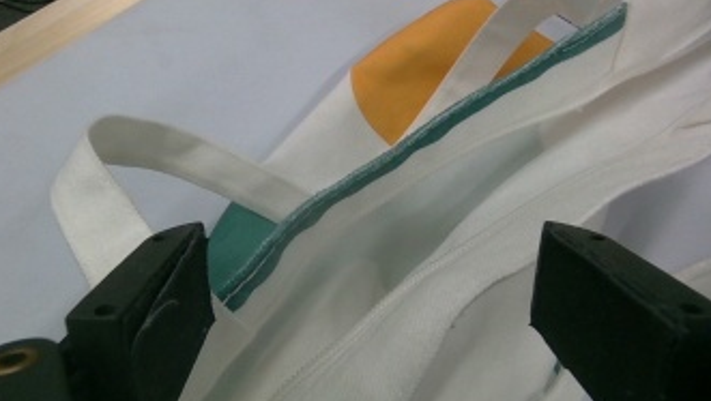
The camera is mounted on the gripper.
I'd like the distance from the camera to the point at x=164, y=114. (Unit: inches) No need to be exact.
Estimated at 12 in.
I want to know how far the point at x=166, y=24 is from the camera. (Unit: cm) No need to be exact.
It's roughly 34 cm from the lens.
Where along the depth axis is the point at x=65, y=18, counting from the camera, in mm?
It's 359 mm away.
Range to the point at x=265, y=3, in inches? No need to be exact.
Maybe 14 in.
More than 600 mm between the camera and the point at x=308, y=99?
No
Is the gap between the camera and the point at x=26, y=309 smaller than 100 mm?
No
